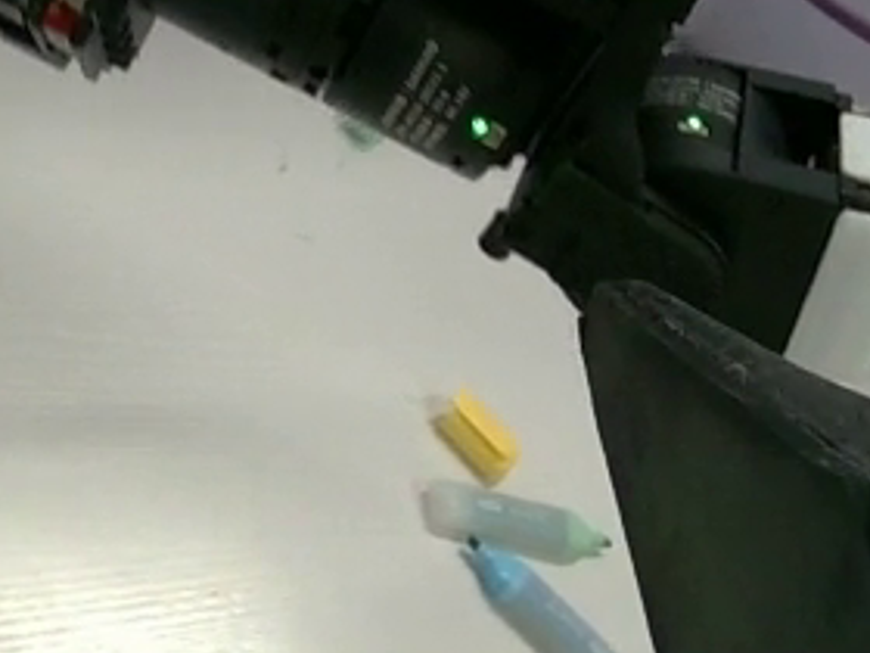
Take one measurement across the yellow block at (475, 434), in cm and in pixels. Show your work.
True size ≈ 4.1 cm
Endpoints: (448, 407), (507, 467)
Size in pixels = √((507 − 448)² + (467 − 407)²) = 84 px
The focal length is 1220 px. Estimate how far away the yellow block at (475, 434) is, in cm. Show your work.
Distance = focal length × true size ÷ size in pixels = 1220 × 4.1 ÷ 84 = 59.5 cm
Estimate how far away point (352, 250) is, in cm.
67.7
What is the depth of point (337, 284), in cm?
65.4
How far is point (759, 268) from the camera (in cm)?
30.2
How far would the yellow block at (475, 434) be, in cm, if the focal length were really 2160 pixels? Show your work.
Distance = focal length × true size ÷ size in pixels = 2160 × 4.1 ÷ 84 = 105.4 cm
